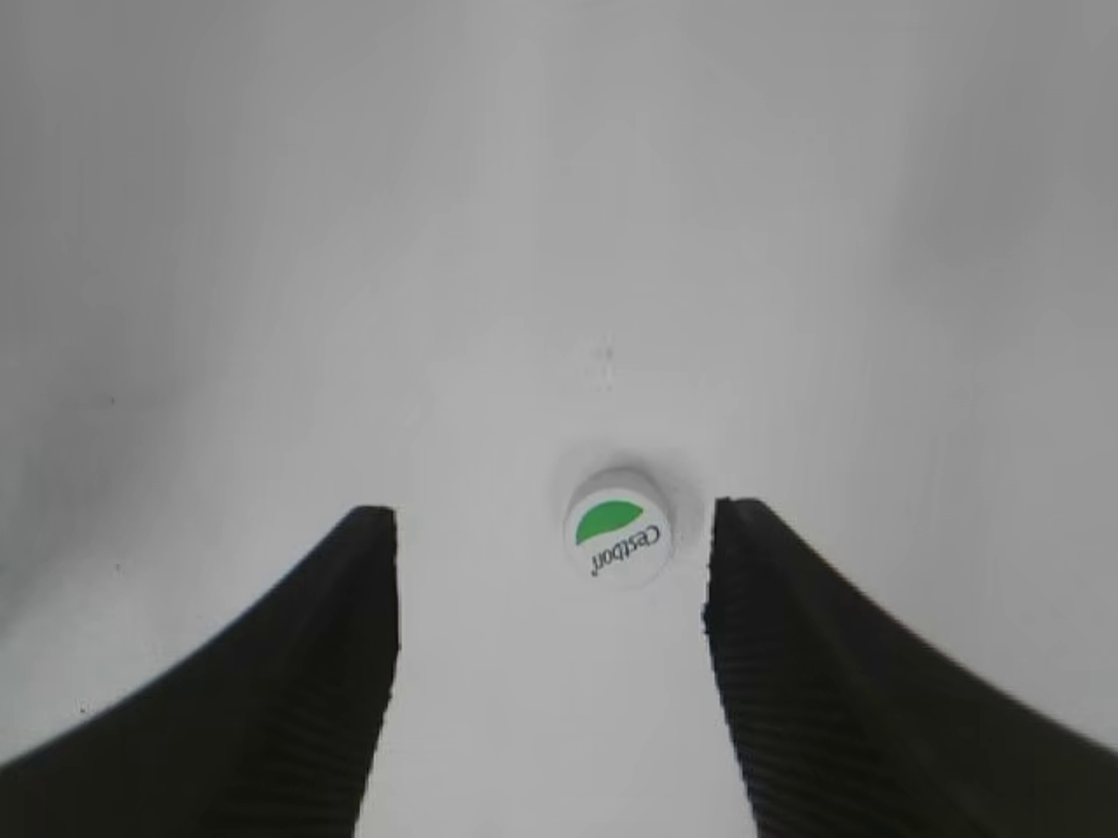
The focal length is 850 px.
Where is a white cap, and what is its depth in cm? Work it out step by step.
Pixel: (619, 545)
Edges: (619, 468), (619, 587)
Apparent size = 587 - 468 = 119 px
Real size: about 3.3 cm
Distance from the camera = focal length * real size / apparent size = 850 * 3.3 / 119 = 23.6 cm
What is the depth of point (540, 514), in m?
0.257
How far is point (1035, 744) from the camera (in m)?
0.066
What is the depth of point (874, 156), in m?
0.222
